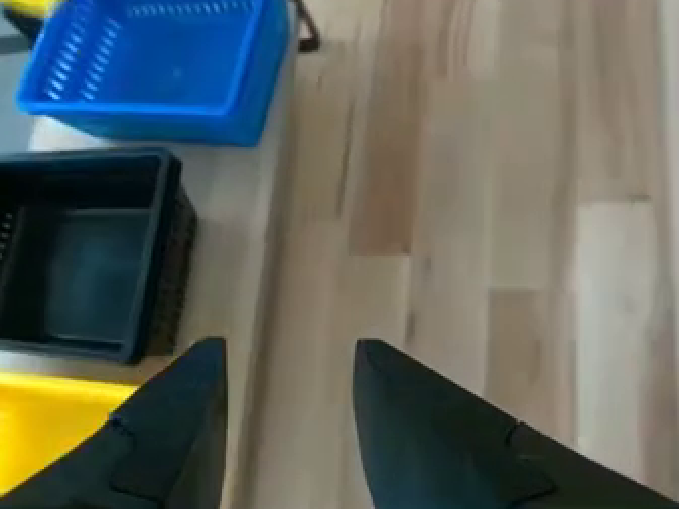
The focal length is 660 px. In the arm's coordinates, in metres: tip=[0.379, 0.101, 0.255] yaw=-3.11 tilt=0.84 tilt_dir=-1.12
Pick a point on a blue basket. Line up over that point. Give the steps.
Blue basket: at (158, 45)
Spot straight below the gripper: (481, 480)
Error right in the image ≈ -0.172 m
Error up in the image ≈ 0.296 m
Image right, in the arm's axes = (cos(yaw), sin(yaw)) = (cos(-3.11), sin(-3.11)) = (-1.000, -0.032)
Image up, in the arm's axes = (-sin(yaw), cos(yaw)) = (0.032, -1.000)
Move = error right × image right + error up × image up = -0.172 × (-1.000, -0.032) + 0.296 × (0.032, -1.000) = (0.181, -0.290) m
Goal = tip + move = (0.379, 0.101) + (0.181, -0.290) = (0.560, -0.189) m
Length of the move = √(0.181² + (-0.290)²) = 0.342 m
Lined up before the move (within 0.02 m)? 0.342 ≥ 0.02, so no
